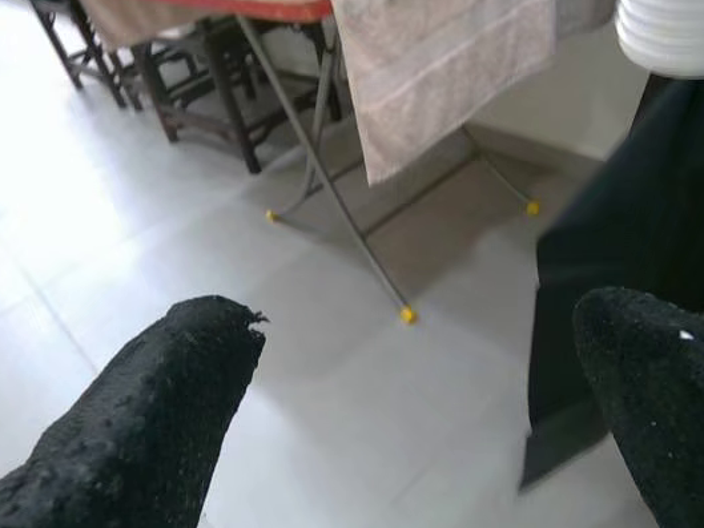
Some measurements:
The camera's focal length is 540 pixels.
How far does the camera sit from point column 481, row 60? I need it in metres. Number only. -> 0.776
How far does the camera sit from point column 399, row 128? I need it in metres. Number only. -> 0.704
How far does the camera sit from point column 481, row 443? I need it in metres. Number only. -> 0.886
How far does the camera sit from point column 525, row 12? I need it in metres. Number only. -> 0.783
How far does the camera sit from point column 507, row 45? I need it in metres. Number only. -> 0.784
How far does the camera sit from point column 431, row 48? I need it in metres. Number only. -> 0.698
